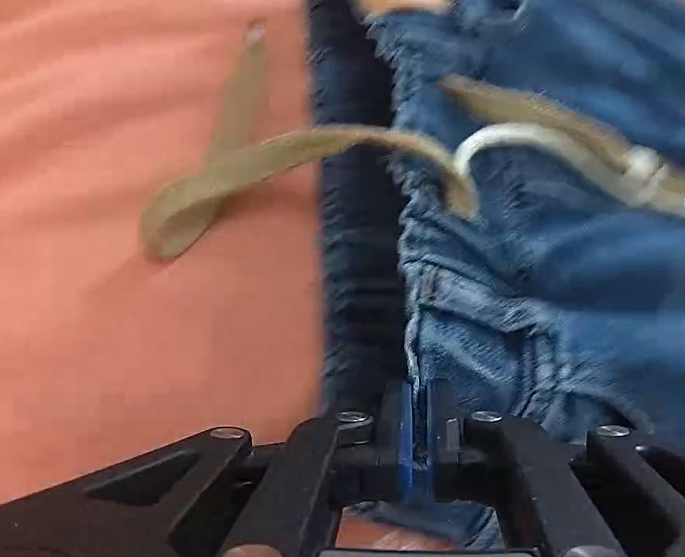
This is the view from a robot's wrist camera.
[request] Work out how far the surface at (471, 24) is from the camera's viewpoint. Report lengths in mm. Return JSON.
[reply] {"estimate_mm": 285}
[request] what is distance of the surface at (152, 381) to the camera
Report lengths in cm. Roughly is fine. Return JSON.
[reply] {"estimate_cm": 21}
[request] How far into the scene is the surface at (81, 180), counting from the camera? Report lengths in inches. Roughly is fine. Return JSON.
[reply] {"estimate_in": 10}
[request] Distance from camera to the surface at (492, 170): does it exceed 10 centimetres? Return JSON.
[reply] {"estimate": true}
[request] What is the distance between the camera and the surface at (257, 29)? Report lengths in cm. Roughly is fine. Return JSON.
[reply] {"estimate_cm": 29}
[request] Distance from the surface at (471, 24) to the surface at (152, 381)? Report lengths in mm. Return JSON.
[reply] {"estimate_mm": 239}
